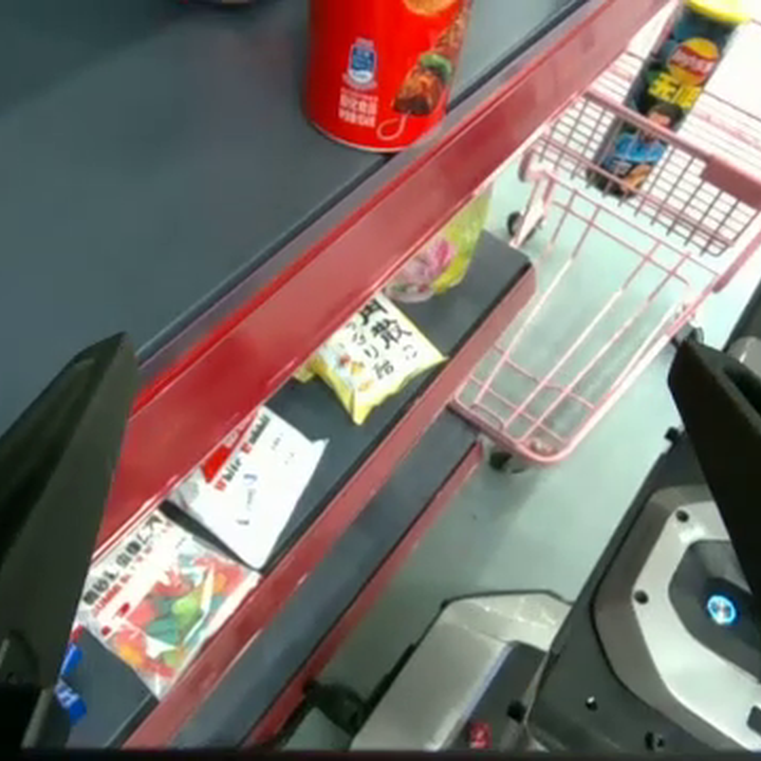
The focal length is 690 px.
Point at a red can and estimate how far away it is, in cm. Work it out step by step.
Location: (383, 41)
Edges: (309, 75), (453, 75)
Apparent size = 453 − 309 = 144 px
Real size ≈ 6.1 cm
Distance from the camera = focal length × real size ÷ apparent size = 690 × 6.1 ÷ 144 = 29.2 cm
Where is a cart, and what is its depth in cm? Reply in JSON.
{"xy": [590, 351], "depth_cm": 140.2}
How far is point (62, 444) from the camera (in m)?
0.097
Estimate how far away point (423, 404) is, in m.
0.753
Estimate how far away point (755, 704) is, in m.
0.332
